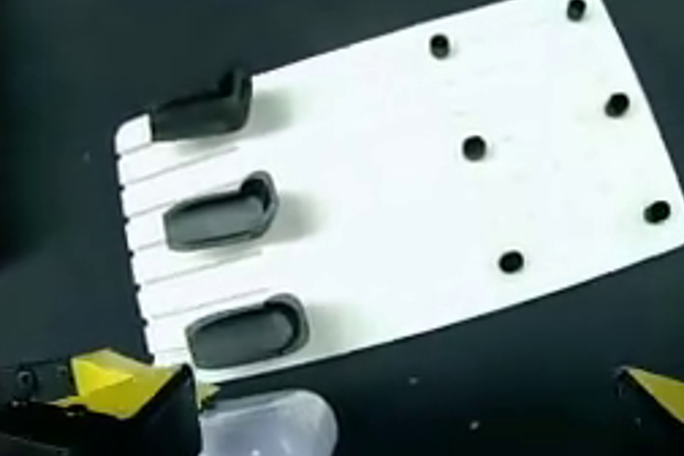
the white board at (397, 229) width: 0.159 m
